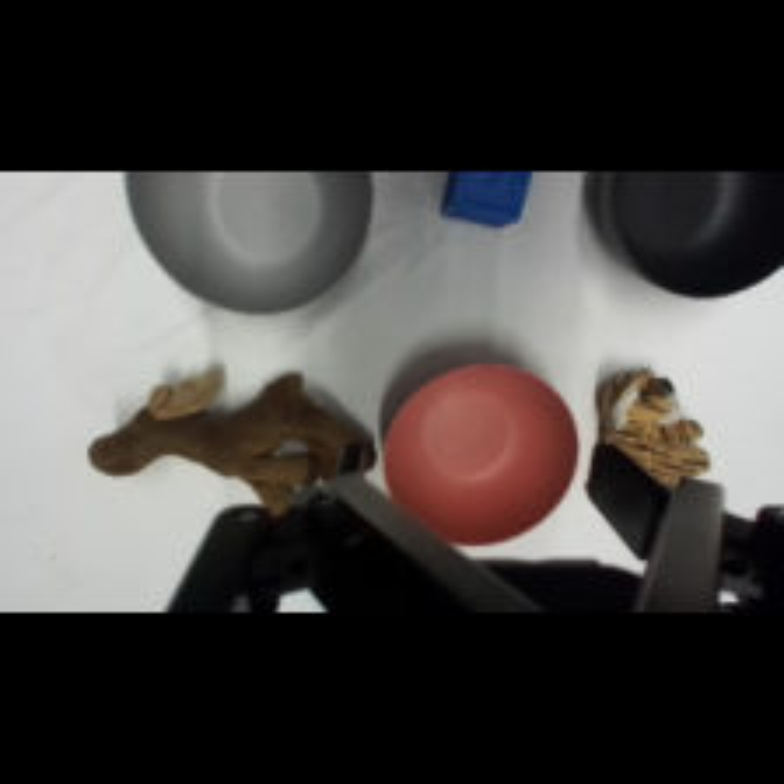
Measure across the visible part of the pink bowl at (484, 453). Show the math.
Real size ~ 16.8 cm
Opposite edges: (423, 393), (547, 517)
Apparent size = sqrt((547 - 423)**2 + (517 - 393)**2) = 175 px
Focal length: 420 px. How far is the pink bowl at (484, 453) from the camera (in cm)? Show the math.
Distance from the camera = focal length * real size / apparent size = 420 * 16.8 / 175 = 40.3 cm
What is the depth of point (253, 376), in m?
0.401
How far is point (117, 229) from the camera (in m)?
0.359
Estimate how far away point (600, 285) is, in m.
0.400
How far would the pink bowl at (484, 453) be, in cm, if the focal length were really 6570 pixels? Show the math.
Distance from the camera = focal length * real size / apparent size = 6570 * 16.8 / 175 = 630.7 cm
